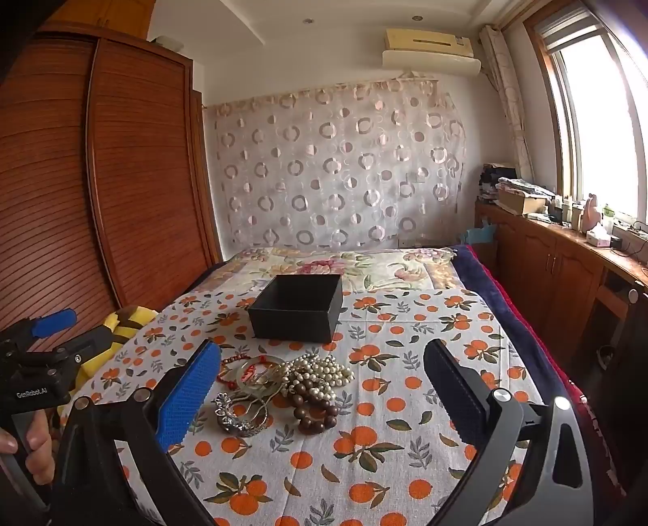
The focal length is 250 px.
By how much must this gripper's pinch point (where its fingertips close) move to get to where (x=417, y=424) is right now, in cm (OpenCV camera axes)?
(9.7, 12.1, 8.2)

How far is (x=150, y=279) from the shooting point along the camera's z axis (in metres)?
0.941

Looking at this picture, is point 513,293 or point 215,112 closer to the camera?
point 513,293

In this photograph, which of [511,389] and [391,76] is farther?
[391,76]

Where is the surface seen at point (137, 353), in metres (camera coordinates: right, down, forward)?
(-0.336, 0.147, 0.345)

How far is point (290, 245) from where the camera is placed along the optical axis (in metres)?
2.327

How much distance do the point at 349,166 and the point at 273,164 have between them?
0.670 m

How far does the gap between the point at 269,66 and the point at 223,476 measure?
2633 millimetres

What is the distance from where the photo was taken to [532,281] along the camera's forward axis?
1129 mm

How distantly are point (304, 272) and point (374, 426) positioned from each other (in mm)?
1104

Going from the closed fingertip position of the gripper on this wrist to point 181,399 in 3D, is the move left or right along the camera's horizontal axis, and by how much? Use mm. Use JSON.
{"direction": "left", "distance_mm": 52}

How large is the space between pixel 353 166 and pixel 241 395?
2.029m

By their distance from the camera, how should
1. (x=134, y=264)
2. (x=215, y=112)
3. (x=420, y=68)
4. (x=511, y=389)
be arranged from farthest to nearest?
(x=215, y=112) → (x=420, y=68) → (x=134, y=264) → (x=511, y=389)

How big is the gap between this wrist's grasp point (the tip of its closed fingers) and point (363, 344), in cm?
23.6

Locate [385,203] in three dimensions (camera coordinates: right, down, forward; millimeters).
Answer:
(539, -598, 2053)

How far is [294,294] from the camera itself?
466 millimetres

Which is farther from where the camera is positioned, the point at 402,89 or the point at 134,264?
the point at 402,89

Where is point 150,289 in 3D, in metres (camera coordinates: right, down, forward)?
(-0.781, 0.077, 0.939)

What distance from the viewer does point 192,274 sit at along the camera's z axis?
1.271m

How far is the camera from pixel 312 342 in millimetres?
364

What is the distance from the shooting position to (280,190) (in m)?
2.134

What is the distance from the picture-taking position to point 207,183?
6.994 feet

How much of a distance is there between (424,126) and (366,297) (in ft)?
6.381

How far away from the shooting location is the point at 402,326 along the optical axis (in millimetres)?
373

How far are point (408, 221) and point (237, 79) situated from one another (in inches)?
83.53

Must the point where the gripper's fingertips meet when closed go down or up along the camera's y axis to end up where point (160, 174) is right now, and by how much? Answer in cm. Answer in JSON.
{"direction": "up", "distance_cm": 52.2}

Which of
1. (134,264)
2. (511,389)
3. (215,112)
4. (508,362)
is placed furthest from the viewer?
(215,112)
